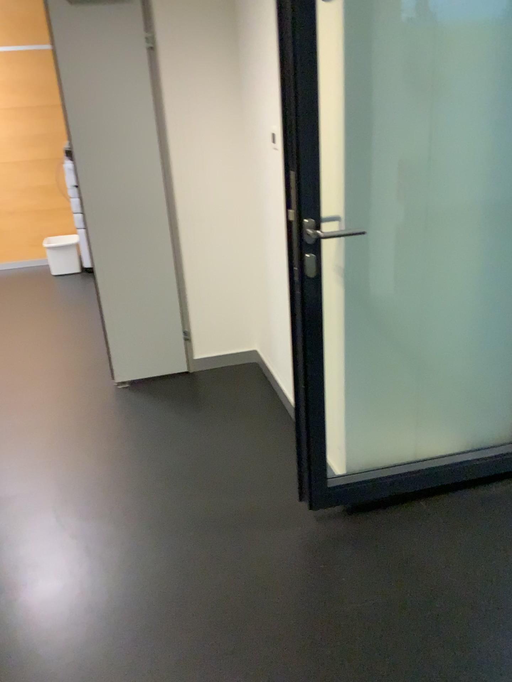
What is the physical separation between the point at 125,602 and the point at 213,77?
237 cm

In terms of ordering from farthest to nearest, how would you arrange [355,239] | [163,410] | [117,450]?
[163,410] → [117,450] → [355,239]

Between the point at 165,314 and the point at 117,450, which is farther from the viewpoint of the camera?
the point at 165,314

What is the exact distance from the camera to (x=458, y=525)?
1905 millimetres

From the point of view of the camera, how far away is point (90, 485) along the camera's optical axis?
231cm

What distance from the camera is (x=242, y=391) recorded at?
2.98 m

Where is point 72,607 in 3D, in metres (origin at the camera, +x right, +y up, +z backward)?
(-0.56, -0.84, -1.73)

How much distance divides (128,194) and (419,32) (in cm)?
172

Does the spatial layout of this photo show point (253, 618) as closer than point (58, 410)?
Yes

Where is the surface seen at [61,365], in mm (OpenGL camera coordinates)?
(-1209, -197, -3523)

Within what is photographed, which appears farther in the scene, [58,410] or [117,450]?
[58,410]

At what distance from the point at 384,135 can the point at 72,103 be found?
5.57ft

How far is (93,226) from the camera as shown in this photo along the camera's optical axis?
2900 millimetres

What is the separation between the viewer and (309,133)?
59.6 inches

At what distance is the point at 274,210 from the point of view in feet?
8.27

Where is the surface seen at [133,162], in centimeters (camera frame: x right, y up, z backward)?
(-62, 87, -285)

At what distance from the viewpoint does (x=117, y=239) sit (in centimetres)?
296

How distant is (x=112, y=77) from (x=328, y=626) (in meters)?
2.49

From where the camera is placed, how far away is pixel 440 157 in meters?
1.75

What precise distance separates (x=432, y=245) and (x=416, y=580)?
3.45 ft

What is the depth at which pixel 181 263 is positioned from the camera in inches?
122

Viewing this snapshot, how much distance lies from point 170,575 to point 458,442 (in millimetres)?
1168

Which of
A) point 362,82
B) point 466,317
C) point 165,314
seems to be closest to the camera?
point 362,82
